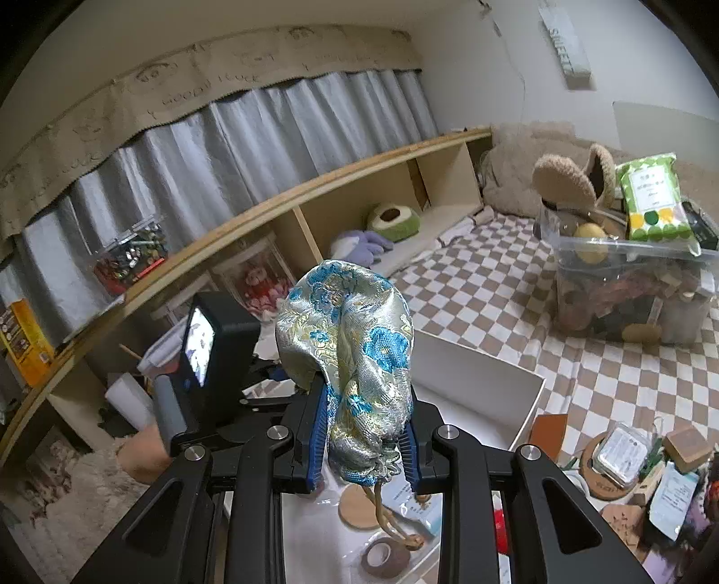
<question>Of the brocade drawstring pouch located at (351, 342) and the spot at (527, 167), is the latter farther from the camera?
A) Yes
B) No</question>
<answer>A)</answer>
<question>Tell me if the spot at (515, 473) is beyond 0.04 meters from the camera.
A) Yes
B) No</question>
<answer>A)</answer>
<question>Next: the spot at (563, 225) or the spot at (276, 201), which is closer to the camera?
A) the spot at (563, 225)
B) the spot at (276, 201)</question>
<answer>A)</answer>
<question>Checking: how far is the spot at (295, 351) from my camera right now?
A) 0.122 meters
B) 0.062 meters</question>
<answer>A)</answer>
